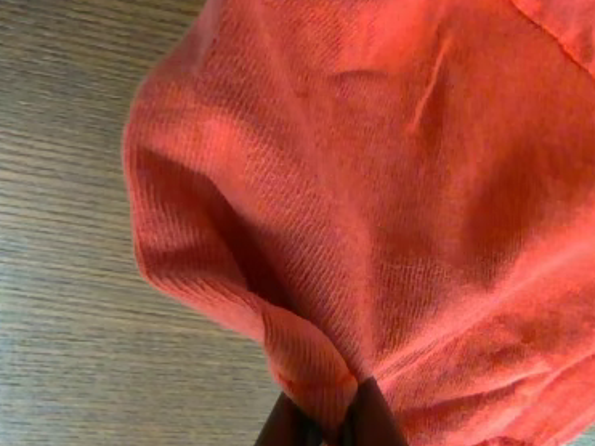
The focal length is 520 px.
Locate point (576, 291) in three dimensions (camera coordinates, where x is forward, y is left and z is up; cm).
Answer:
(14.9, -8.3, -2.0)

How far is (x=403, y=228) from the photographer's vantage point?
132 mm

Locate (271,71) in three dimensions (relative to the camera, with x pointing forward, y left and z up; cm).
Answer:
(11.4, 0.5, 3.3)

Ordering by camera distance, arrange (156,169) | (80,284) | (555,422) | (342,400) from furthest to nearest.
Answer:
1. (555,422)
2. (80,284)
3. (156,169)
4. (342,400)

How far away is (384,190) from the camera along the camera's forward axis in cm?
13.0

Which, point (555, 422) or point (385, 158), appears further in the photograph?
point (555, 422)

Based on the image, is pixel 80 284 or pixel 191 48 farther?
pixel 80 284

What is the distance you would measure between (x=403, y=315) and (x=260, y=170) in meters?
0.05

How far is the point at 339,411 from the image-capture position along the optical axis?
0.08 meters

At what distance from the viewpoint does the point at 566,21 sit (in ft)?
0.43

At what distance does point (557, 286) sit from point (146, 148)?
11.9cm

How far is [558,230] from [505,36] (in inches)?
2.12

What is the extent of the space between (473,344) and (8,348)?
13.4 cm

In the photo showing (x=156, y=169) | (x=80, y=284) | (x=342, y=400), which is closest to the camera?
(x=342, y=400)

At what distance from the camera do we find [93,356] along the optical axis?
15.7 cm

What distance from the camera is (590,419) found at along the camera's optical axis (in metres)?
0.17

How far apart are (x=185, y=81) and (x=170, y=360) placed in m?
0.09

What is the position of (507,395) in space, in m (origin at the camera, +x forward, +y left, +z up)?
(0.158, -0.065, -0.053)

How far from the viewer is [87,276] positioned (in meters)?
0.15

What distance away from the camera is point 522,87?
13.4 centimetres

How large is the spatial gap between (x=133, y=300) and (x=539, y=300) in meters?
0.12

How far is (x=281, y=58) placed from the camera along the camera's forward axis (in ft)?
0.38

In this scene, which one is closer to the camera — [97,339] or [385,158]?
[385,158]
